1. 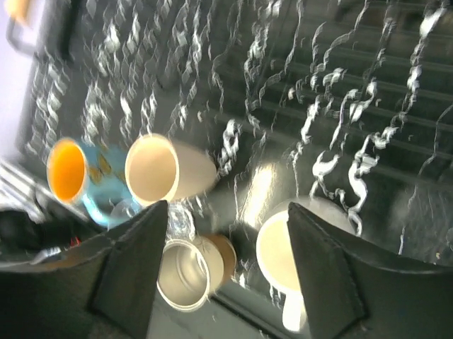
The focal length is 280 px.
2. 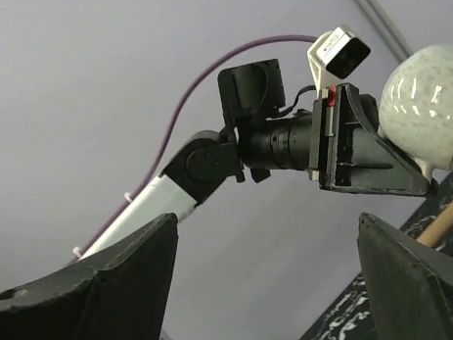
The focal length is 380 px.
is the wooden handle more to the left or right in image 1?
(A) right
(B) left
B

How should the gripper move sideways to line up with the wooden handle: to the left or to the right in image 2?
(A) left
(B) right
B

